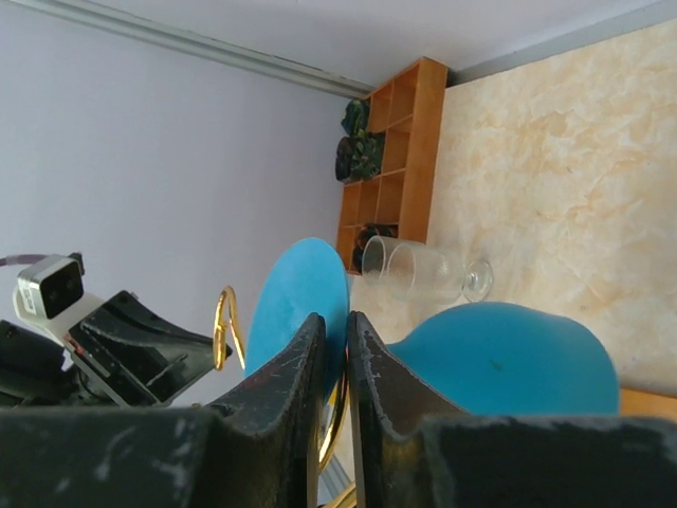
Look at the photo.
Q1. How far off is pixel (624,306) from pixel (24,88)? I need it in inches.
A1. It comes to 35 inches.

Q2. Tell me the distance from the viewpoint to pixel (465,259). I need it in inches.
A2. Pixel (465,259) sits about 24 inches away.

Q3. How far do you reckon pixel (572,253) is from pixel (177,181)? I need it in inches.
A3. My estimate is 26 inches.

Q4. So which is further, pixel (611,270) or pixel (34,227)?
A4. Pixel (34,227), I'd say.

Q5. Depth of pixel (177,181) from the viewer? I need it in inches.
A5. It's roughly 33 inches from the lens.

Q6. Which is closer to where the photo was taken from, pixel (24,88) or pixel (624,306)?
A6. Pixel (624,306) is closer.

